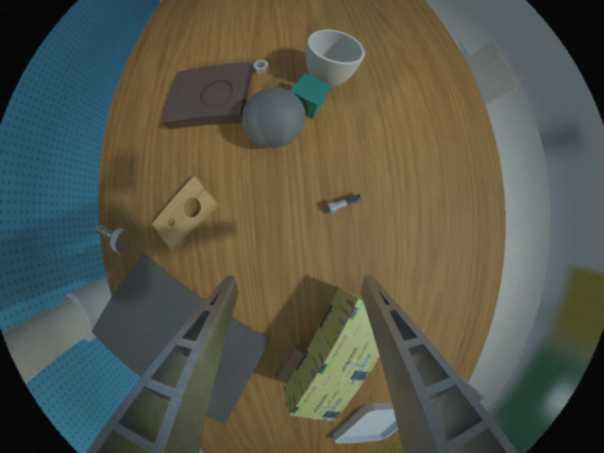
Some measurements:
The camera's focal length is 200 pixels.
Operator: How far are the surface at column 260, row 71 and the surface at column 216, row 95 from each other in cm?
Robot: 6.2 cm.
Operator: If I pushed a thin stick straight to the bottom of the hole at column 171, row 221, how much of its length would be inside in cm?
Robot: 0.5 cm.
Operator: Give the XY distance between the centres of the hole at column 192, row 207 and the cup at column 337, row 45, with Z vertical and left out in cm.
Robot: 21.0 cm.
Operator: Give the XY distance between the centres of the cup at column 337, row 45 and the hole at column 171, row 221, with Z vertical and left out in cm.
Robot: 23.7 cm.
